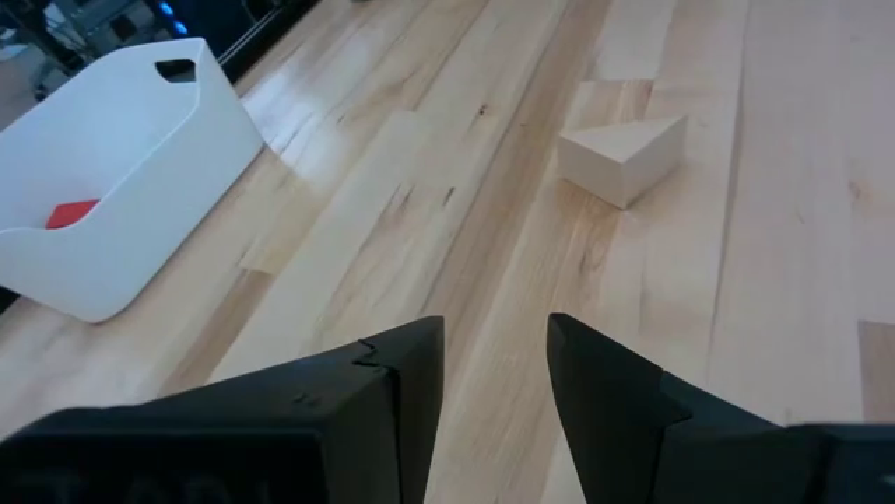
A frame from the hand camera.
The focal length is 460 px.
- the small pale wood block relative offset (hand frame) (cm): right 6.3, up 2.9, forward 10.5
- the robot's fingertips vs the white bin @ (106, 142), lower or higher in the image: lower
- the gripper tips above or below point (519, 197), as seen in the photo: below
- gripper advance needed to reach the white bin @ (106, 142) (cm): 28.4
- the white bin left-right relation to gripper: left
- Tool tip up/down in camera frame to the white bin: up
